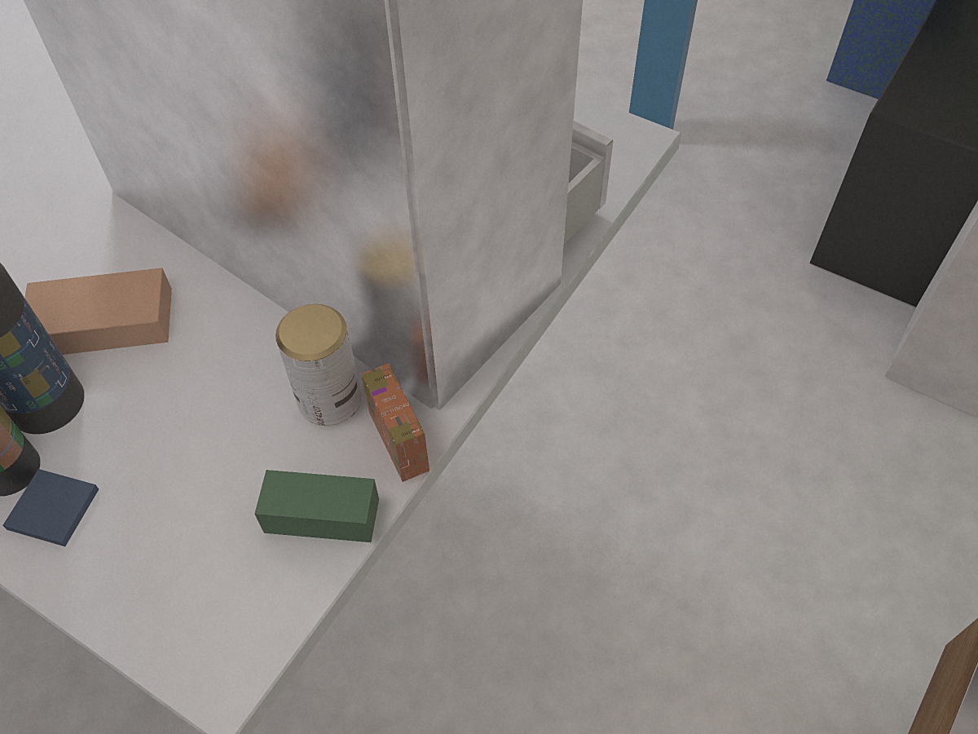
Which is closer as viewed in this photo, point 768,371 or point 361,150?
point 361,150

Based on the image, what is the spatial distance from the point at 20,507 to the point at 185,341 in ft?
0.77

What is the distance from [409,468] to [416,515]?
0.86m

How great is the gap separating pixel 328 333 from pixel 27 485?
0.34 m

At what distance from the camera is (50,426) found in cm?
94.9

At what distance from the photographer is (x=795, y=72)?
2.45m

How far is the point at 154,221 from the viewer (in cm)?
112.0

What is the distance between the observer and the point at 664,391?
1.89 m

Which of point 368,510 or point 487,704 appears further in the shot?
point 487,704

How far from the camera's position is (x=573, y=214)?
1.05 metres

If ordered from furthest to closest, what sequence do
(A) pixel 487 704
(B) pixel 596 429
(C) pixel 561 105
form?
1. (B) pixel 596 429
2. (A) pixel 487 704
3. (C) pixel 561 105

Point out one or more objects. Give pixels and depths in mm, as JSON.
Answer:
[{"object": "tile", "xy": [51, 507], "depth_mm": 895}, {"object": "box", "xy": [395, 422], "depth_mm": 871}]

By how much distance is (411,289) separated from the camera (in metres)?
0.81

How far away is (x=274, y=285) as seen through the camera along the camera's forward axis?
1.01 metres

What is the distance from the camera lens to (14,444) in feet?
2.90

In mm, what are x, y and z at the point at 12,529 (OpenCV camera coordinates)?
(-449, 153, 887)

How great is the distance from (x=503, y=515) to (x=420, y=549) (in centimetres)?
16.3

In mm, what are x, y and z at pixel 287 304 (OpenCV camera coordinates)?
(-220, -68, 1027)
